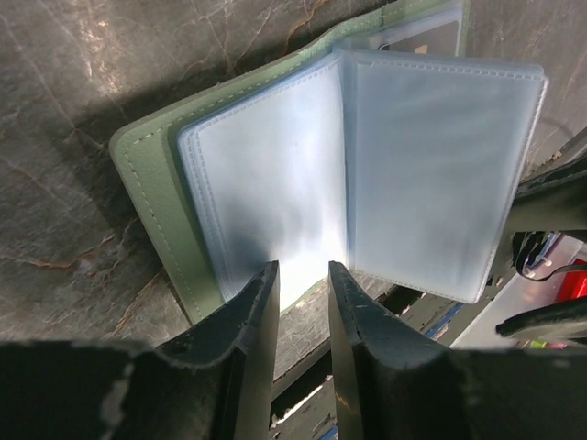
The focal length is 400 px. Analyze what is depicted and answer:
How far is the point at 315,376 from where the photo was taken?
23.0 centimetres

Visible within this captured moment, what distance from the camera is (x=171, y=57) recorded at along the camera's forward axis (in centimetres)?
10.0

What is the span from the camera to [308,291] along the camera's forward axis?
17.4 centimetres

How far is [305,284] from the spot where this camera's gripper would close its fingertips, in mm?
19

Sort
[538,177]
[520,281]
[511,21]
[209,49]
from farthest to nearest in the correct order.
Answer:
[520,281] > [511,21] > [538,177] > [209,49]

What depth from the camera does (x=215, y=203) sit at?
4.50 inches

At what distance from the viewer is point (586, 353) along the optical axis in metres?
0.032

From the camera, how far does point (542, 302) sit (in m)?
0.656

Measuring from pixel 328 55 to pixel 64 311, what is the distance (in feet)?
0.353

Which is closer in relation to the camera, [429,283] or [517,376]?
[517,376]

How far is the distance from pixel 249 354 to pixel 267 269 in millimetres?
61

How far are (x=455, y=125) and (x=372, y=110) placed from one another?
0.088 feet

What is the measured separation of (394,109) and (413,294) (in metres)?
0.181

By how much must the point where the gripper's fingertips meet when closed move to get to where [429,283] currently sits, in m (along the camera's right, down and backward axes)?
(0.052, 0.007, -0.011)

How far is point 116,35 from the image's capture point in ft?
0.296

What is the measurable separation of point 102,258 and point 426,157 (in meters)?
0.103

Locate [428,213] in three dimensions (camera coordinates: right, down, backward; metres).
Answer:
(0.049, -0.003, -0.142)

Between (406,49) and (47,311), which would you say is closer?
(47,311)

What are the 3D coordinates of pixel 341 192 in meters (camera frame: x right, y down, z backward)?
(0.019, -0.011, -0.156)

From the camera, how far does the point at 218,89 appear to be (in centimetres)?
10.4

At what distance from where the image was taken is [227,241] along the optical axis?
0.407 ft

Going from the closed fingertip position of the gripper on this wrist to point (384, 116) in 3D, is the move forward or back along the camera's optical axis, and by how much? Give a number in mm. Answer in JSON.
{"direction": "back", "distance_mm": 19}

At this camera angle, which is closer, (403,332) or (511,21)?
(403,332)

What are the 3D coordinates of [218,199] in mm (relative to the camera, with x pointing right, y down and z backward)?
(-21, -6, -115)

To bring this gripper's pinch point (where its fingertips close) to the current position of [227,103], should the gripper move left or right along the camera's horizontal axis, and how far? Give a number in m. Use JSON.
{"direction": "left", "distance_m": 0.021}

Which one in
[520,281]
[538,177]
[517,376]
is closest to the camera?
[517,376]

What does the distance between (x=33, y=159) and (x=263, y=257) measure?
74 millimetres
